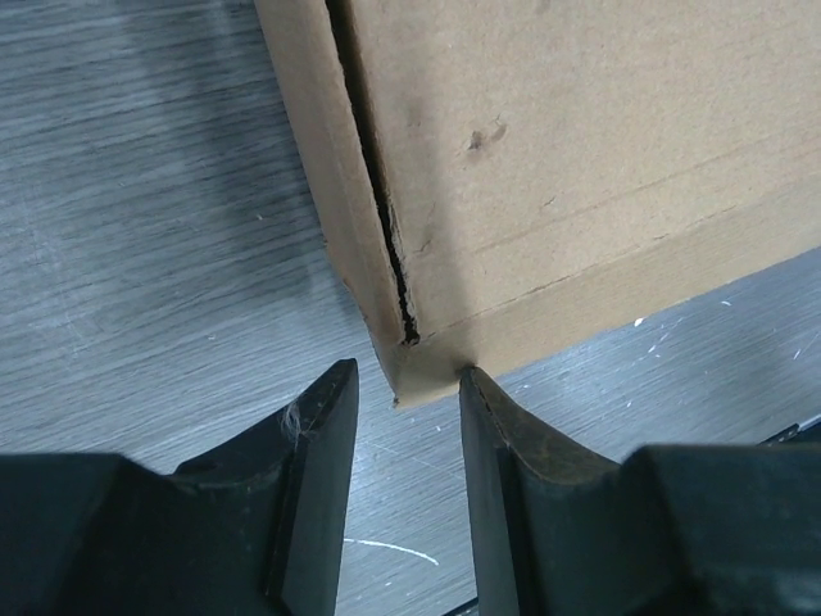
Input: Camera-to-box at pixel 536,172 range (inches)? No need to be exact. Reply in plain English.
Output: Somewhere near 5 inches.
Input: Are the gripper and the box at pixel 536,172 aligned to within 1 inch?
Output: no
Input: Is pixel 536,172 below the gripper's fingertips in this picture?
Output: No.
